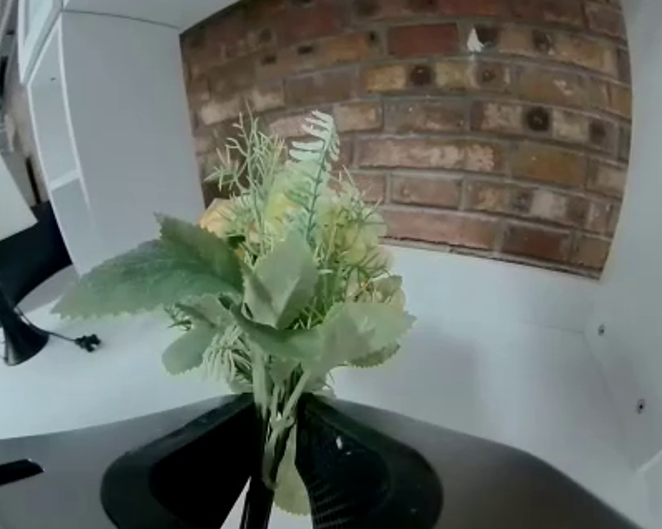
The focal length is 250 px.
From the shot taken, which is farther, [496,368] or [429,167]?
[429,167]

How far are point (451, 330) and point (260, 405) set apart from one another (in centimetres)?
27.8

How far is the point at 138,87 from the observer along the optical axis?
282mm

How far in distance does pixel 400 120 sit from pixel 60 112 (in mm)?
685

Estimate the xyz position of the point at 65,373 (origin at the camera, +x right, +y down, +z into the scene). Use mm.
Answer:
(-353, 151, 206)

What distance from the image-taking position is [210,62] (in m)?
0.409

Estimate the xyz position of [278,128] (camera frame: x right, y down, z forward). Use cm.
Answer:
(-9.0, -25.6, 43.5)

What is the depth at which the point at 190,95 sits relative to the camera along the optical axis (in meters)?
0.459

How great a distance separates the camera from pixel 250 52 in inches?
14.97

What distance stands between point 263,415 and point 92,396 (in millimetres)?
285

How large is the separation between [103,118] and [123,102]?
1.79 inches

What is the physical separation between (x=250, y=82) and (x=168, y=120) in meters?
0.173

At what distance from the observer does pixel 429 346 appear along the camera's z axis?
28.7 cm

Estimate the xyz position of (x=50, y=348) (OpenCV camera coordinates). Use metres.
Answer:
(-0.439, 0.136, 0.234)

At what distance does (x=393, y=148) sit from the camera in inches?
15.27

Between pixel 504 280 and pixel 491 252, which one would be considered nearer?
pixel 504 280

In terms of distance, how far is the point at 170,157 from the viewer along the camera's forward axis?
1.211ft

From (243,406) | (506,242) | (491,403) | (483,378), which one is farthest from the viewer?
(506,242)

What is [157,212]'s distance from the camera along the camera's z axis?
1.193 feet

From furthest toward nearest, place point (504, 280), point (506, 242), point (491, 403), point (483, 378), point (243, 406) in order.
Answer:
point (506, 242)
point (504, 280)
point (483, 378)
point (491, 403)
point (243, 406)

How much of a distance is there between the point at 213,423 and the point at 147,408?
0.230m

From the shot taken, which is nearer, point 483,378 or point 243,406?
point 243,406

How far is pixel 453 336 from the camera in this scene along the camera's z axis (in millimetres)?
295
